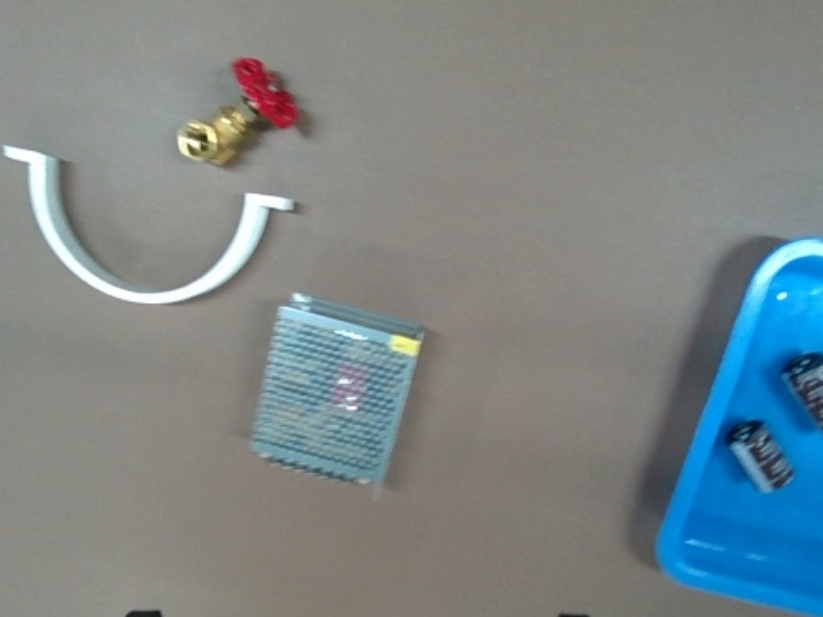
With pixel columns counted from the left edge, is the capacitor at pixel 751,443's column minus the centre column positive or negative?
positive
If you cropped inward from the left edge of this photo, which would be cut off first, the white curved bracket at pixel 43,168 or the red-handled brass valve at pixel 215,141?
the white curved bracket
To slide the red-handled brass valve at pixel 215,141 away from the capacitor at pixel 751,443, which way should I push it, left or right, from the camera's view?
left
